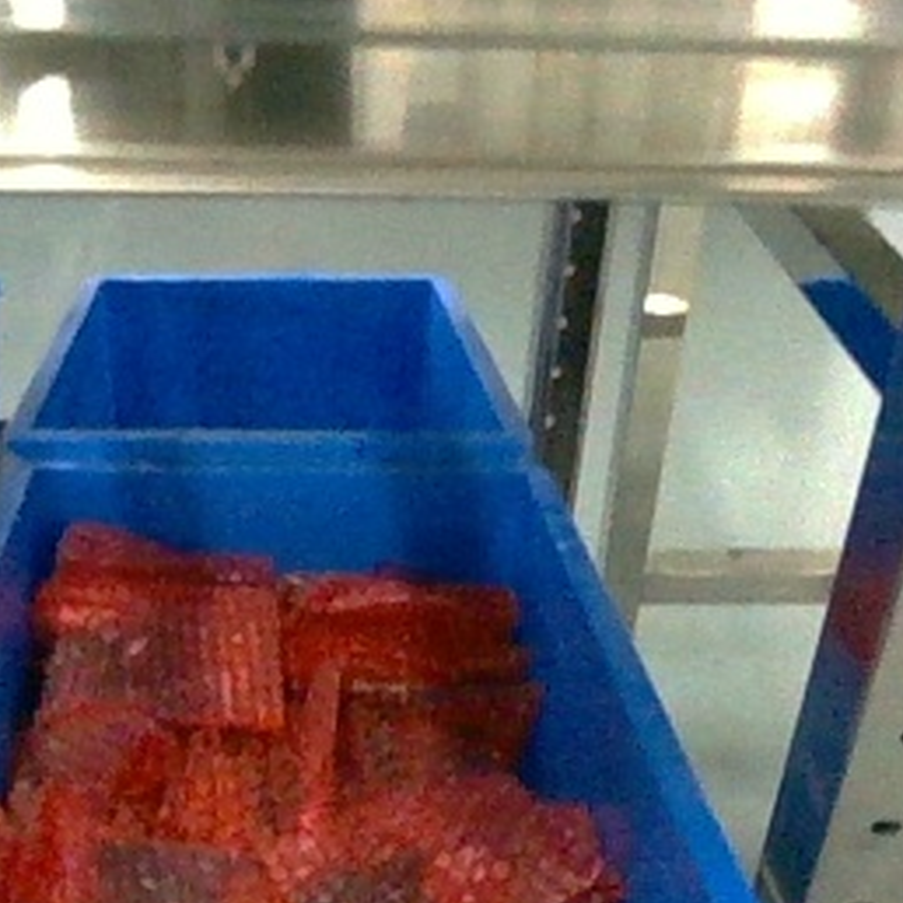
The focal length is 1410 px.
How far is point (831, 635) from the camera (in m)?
0.573
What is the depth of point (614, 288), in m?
1.150
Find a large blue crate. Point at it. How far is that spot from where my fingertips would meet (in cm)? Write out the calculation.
Where the fingertips would meet: at (389, 793), depth ≈ 10.1 cm
Large blue crate: at (166, 365), depth ≈ 135.2 cm
Ahead = object depth - fingertip depth = 135.2 - 10.1 = 125.1 cm
Right of the fingertips ≈ -10.3 cm
Down from the fingertips ≈ -12.7 cm
Total distance = √(ahead² + right² + down²) = √(125.1² + (-10.3)² + (-12.7)²) = 126.2 cm
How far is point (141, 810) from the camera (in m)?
0.709
